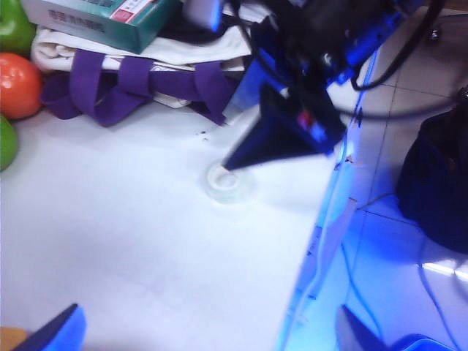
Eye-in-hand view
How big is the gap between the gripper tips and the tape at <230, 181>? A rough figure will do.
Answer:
10 inches.
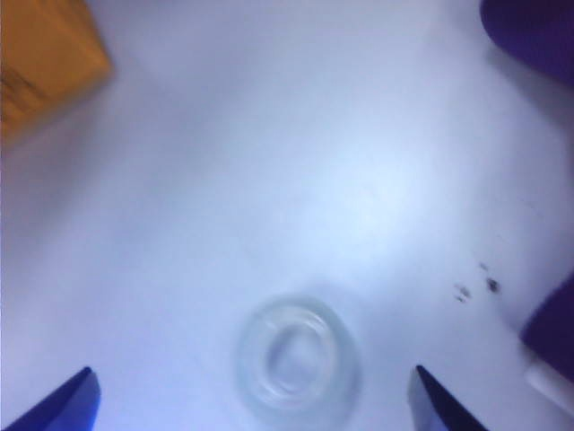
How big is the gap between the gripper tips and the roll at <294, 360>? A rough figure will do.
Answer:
3 inches.
